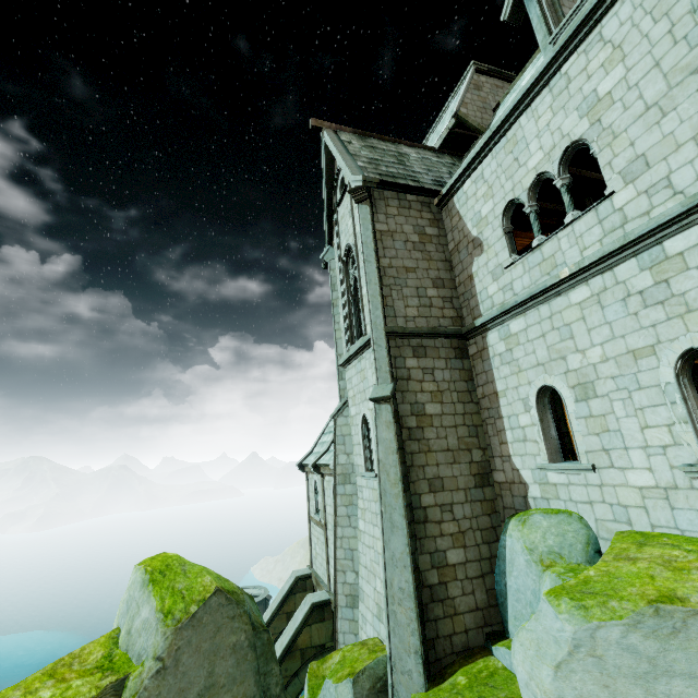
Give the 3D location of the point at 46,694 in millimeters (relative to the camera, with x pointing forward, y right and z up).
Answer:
(4387, -3804, -4339)

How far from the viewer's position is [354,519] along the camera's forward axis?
40.9 ft

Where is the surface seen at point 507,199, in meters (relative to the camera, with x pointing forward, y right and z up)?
(9.98, 4.54, 4.29)

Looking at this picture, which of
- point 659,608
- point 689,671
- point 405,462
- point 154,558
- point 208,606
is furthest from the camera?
point 405,462

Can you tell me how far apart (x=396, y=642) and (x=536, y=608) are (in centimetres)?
321

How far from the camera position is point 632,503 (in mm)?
6824

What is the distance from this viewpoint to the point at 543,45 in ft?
29.8

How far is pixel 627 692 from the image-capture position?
164 inches

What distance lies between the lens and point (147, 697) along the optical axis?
454 cm

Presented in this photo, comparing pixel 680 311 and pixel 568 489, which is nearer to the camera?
pixel 680 311

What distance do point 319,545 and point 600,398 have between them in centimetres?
1610

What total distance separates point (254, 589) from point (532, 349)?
157 ft

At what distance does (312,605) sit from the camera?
50.2 feet

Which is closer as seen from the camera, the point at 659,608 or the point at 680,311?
the point at 659,608

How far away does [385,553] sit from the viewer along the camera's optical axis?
28.5 feet

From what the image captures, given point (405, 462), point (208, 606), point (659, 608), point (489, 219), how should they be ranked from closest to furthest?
point (659, 608)
point (208, 606)
point (405, 462)
point (489, 219)

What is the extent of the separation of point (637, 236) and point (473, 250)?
16.8 ft

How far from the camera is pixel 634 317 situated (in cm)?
682

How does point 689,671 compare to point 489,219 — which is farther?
point 489,219

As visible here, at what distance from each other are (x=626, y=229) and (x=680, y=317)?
6.70ft

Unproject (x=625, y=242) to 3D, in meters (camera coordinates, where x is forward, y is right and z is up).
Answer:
(6.76, 5.35, 2.06)

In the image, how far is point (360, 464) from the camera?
12.4m

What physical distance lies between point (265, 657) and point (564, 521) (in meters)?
6.75
